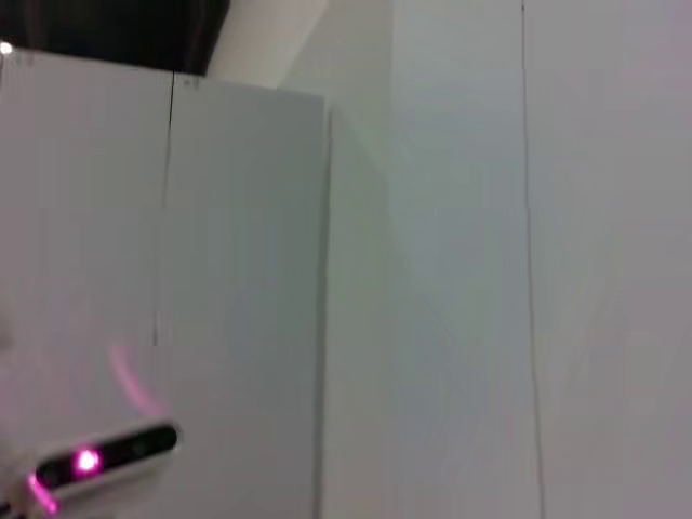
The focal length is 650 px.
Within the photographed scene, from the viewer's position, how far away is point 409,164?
1.033 meters

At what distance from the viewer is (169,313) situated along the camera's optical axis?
54.31 inches

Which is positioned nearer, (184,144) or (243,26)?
(184,144)

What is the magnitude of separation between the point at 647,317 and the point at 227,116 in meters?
1.107

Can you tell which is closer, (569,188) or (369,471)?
(569,188)

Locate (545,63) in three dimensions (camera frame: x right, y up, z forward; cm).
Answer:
(21.5, 22.2, 73.5)

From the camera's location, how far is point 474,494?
0.822 meters

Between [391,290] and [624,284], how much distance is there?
0.505 metres

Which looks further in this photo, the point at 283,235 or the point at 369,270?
the point at 283,235

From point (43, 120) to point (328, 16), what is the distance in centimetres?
67.7

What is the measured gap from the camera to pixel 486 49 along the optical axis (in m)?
0.848

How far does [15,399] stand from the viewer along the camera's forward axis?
129.6 cm

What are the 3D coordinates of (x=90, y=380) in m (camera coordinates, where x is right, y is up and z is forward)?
(-0.529, -0.237, 1.329)

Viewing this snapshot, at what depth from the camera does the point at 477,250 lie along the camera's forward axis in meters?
0.841

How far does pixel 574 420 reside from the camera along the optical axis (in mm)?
662

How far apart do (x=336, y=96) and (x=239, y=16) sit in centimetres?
136.7

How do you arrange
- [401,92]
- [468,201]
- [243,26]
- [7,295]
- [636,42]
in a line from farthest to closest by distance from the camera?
[243,26] > [7,295] > [401,92] > [468,201] > [636,42]

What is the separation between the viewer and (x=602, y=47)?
65.5 centimetres

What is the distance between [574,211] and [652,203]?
100 mm

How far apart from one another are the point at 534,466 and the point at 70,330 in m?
0.988

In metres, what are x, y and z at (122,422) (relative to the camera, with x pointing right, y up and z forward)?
(-0.463, -0.322, 1.328)

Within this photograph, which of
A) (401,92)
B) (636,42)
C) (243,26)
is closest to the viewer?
(636,42)

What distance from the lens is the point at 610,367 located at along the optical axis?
622 mm
